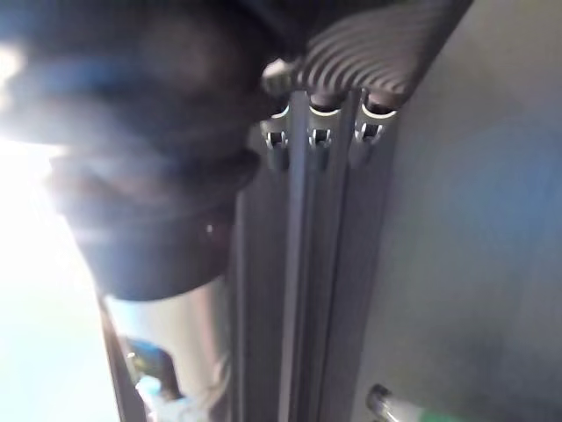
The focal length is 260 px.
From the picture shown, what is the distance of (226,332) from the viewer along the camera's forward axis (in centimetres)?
7.7

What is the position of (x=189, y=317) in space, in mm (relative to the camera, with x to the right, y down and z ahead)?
(-21, 24, 66)

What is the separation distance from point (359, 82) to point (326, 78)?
1.1 cm

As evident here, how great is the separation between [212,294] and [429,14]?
7.8 cm

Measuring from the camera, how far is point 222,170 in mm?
55

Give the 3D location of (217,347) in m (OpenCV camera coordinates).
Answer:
(-0.016, 0.036, 0.075)

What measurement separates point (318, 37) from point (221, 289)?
0.06 metres

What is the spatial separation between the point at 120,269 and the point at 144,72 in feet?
0.13

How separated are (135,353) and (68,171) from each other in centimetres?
4.8

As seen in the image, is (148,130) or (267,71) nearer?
(148,130)

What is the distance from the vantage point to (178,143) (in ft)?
0.15

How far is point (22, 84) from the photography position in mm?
38

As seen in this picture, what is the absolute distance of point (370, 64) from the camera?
68 mm

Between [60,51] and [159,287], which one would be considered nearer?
[60,51]

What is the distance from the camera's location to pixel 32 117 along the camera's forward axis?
4.1cm

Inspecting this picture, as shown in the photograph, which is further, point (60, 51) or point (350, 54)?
point (350, 54)

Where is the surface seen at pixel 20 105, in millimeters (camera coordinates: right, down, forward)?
(-39, -18, 40)

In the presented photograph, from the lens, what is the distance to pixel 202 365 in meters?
0.07

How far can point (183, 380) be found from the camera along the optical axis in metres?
0.07

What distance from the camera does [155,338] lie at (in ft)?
0.21
